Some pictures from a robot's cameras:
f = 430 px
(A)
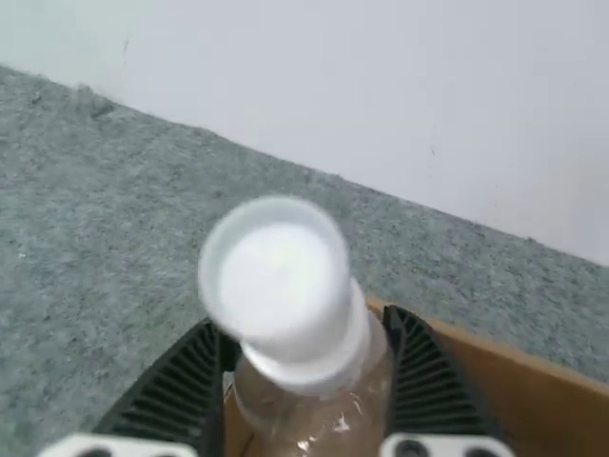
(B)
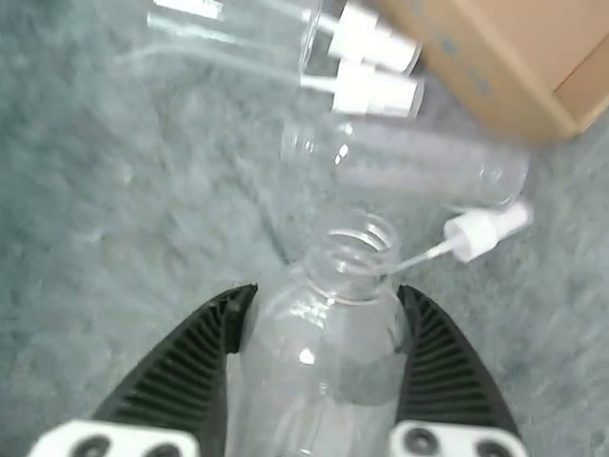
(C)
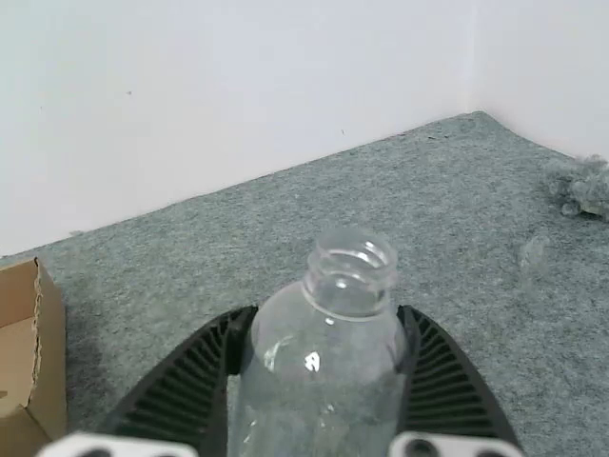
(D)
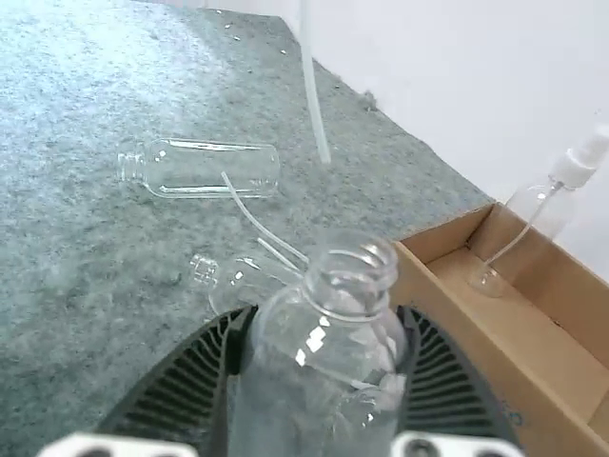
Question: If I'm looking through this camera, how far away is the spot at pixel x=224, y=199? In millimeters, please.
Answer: approximately 328 mm

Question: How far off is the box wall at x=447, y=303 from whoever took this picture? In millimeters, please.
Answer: approximately 242 mm

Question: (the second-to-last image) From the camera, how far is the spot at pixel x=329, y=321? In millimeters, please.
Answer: approximately 109 mm

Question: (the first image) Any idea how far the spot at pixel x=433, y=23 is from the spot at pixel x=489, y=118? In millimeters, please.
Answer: approximately 57 mm

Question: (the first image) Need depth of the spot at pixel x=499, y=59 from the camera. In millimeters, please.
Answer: approximately 205 mm

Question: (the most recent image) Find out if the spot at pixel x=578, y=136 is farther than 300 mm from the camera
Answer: yes

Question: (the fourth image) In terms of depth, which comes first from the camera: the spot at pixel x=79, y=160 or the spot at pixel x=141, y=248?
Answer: the spot at pixel x=141, y=248

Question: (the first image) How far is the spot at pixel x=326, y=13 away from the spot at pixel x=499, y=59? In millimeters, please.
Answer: approximately 91 mm

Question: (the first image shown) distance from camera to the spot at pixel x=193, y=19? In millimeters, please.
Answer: approximately 269 mm

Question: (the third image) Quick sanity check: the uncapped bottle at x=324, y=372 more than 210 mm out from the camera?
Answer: no

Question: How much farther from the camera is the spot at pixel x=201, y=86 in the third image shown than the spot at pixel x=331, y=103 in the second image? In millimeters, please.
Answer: 221 mm

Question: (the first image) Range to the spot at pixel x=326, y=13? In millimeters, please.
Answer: approximately 227 mm

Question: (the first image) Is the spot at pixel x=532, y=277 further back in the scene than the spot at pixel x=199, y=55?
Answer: no

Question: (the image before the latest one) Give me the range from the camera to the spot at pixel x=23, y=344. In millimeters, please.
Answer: approximately 332 mm

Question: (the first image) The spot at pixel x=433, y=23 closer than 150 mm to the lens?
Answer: no

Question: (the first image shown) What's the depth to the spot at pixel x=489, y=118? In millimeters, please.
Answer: approximately 227 mm

